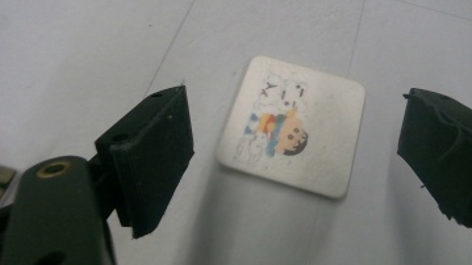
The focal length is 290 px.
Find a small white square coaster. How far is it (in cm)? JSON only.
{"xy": [288, 142], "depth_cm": 12.3}
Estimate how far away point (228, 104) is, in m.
0.134
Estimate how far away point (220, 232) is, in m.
0.113
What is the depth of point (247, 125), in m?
0.125
